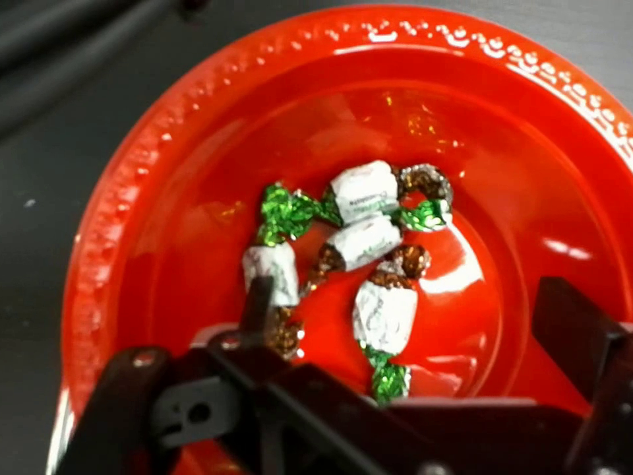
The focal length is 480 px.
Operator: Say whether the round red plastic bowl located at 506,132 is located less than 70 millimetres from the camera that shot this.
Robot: No
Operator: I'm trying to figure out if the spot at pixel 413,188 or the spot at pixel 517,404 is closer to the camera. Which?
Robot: The spot at pixel 517,404.
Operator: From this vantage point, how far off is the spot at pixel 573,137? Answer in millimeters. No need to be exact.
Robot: I'd estimate 143 millimetres.
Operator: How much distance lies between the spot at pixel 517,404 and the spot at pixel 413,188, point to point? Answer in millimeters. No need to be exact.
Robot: 85 millimetres or so.
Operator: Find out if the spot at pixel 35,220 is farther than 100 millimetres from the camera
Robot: Yes
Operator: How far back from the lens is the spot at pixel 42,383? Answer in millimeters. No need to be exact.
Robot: I'd estimate 166 millimetres.
